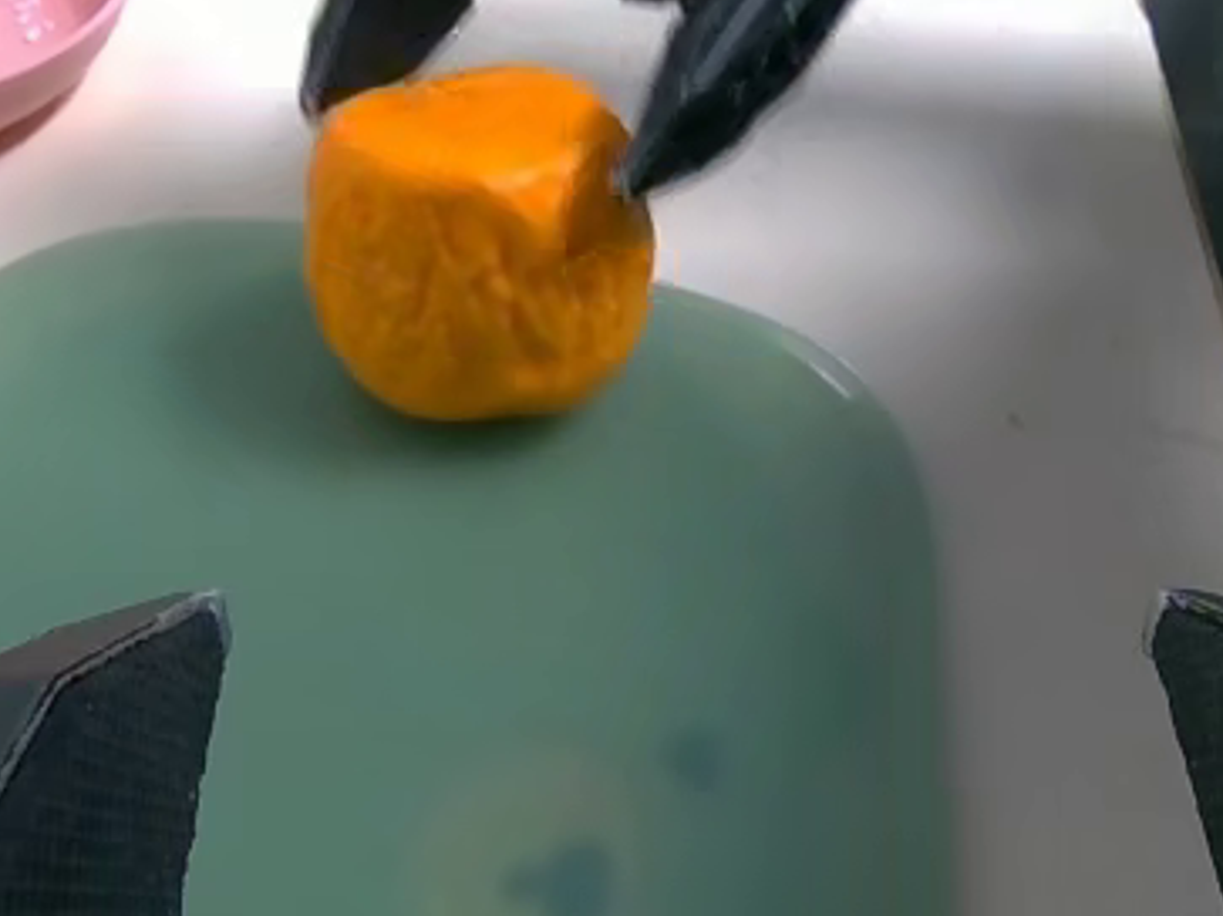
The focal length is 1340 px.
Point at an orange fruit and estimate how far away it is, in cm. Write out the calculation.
Position in the image: (480, 267)
Edge pixels: (480, 72), (480, 419)
Size in pixels = 419 - 72 = 347 px
Actual size: about 6.4 cm
Depth = focal length * actual size / size in pixels = 1340 * 6.4 / 347 = 24.7 cm
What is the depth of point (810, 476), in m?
0.26
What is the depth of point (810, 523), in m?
0.25
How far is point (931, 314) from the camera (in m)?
0.31
